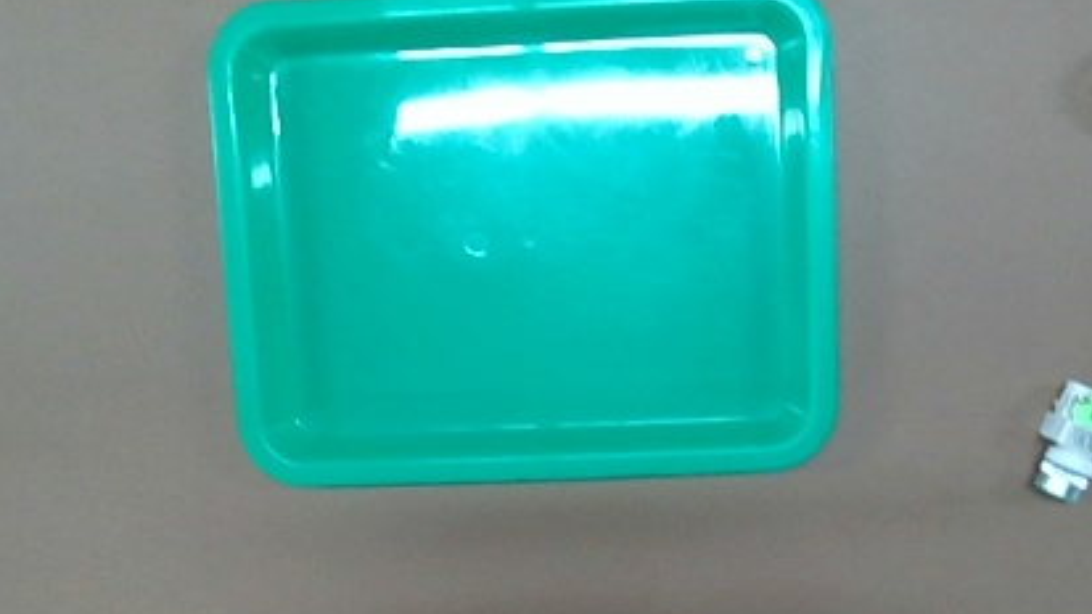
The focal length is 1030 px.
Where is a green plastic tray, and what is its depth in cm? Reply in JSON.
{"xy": [530, 215], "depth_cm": 57.5}
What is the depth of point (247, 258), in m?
0.55
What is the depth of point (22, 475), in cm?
60.5
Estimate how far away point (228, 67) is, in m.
0.54
